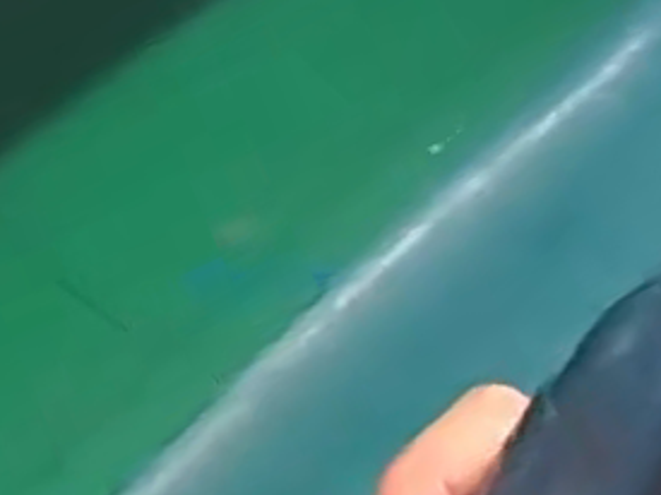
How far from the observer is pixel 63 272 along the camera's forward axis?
0.491 metres

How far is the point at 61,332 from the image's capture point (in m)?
0.479

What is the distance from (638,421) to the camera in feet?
0.836

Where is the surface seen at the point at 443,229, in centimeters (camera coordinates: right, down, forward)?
(3.9, -0.7, 51.0)

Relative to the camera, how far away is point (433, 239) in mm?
505

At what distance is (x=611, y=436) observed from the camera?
0.257 meters

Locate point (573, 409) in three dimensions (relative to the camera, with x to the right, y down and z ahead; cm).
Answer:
(4.2, 2.8, 26.0)

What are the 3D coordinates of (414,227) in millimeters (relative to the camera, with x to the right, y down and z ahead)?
(29, -7, 505)

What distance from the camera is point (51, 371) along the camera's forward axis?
471mm

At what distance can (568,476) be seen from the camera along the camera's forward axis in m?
0.262

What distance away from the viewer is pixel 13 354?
0.474 m

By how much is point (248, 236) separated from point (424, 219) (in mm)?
62

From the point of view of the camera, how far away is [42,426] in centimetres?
46.2
